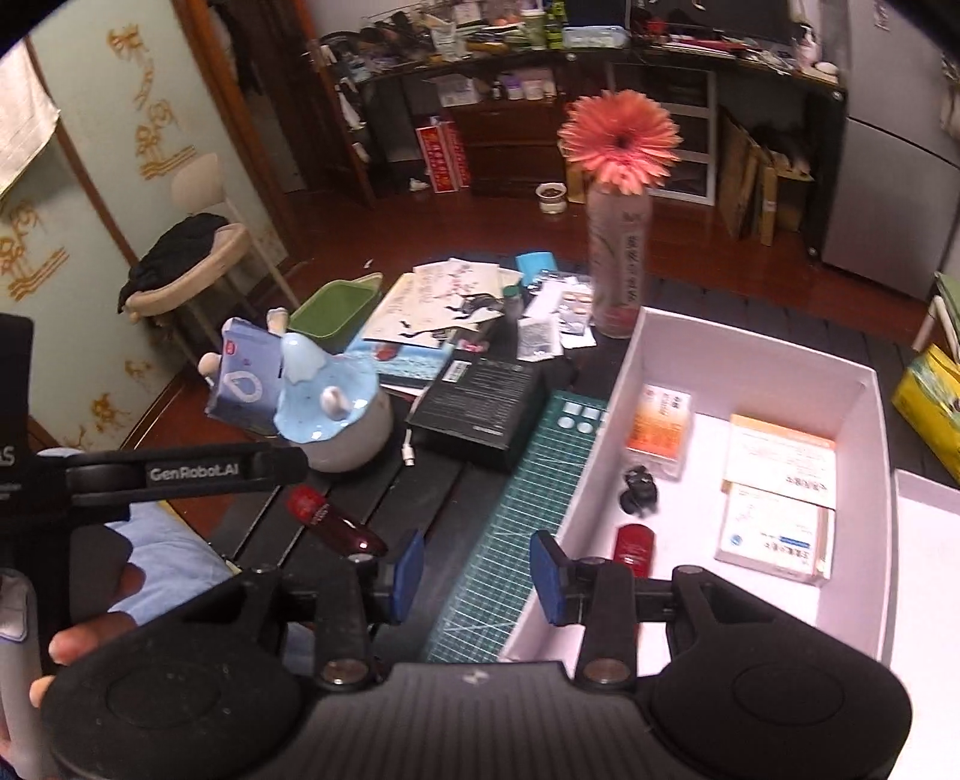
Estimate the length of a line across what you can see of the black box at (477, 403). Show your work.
True span: about 10.3 cm
Endpoints: (459, 459), (493, 358)
Apparent span = sqrt((493 - 459)^2 + (459 - 358)^2) = 107 px
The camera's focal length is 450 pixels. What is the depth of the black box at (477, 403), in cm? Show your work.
Distance = focal length * true span / apparent span = 450 * 10.3 / 107 = 43.3 cm
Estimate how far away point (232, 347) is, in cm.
83.8
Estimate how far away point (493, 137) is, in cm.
162.5
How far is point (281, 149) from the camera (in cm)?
243.9
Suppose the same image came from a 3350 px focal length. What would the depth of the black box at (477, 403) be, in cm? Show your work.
Distance = focal length * true span / apparent span = 3350 * 10.3 / 107 = 322.5 cm
